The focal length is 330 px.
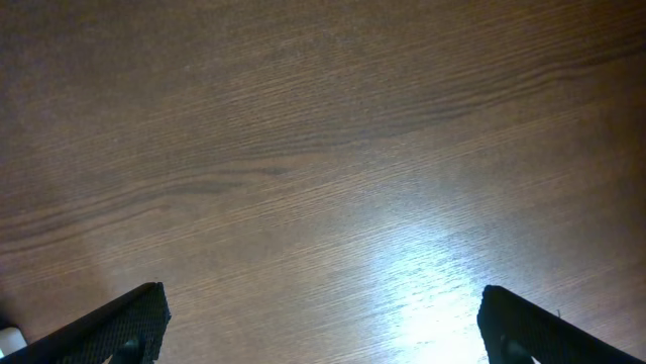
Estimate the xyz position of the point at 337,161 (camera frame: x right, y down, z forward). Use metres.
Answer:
(0.014, -0.016, 0.271)

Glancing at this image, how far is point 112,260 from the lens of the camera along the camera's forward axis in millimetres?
265

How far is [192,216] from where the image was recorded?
266mm

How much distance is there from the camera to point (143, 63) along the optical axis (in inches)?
9.62

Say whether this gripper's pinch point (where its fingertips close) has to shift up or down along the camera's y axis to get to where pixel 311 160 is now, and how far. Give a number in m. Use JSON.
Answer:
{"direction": "up", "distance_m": 0.052}

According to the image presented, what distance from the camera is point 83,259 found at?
26.2 centimetres

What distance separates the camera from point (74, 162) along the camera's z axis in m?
0.250

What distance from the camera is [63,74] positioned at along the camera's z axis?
24.0 cm

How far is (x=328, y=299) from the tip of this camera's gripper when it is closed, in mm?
208

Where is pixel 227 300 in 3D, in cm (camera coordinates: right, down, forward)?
(-7.9, 10.3, 28.1)

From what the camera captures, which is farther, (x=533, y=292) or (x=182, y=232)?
(x=533, y=292)

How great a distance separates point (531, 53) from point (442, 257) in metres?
0.191

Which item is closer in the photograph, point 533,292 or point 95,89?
point 95,89

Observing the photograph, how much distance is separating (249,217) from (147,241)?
0.085 m

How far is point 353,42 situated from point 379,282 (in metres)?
0.204

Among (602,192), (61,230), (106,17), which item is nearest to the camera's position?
(106,17)

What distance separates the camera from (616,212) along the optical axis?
307 millimetres

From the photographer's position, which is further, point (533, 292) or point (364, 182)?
point (533, 292)

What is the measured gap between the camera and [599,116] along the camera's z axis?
29.0cm

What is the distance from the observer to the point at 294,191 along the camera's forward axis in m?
0.272

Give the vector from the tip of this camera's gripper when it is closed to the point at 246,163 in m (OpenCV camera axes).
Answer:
(-0.059, -0.049, 0.169)

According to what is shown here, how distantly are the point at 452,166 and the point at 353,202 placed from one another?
0.092 m

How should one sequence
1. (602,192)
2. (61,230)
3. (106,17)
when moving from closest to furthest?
(106,17), (61,230), (602,192)

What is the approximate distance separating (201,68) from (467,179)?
23.9 centimetres

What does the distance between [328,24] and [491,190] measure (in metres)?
0.198

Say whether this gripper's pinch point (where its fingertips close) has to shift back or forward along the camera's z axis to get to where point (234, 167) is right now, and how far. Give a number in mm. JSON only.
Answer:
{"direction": "forward", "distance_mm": 169}

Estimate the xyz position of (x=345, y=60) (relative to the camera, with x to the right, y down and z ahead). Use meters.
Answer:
(0.020, -0.096, 0.259)
